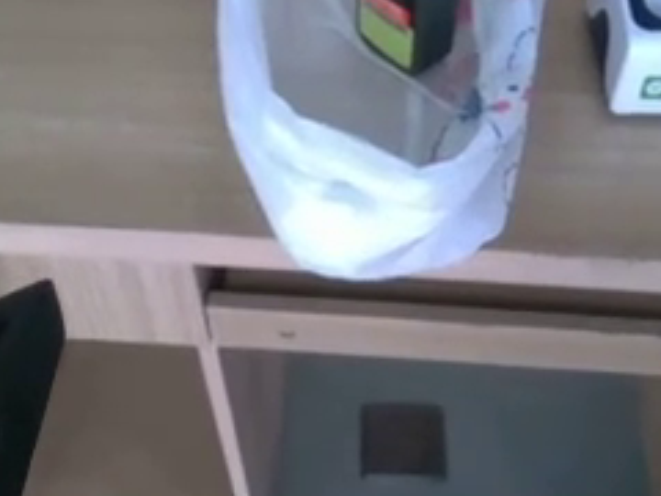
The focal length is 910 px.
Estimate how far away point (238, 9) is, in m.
0.453
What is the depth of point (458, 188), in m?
0.438
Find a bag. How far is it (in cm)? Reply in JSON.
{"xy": [392, 163], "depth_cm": 41.6}
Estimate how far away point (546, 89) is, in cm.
56.7
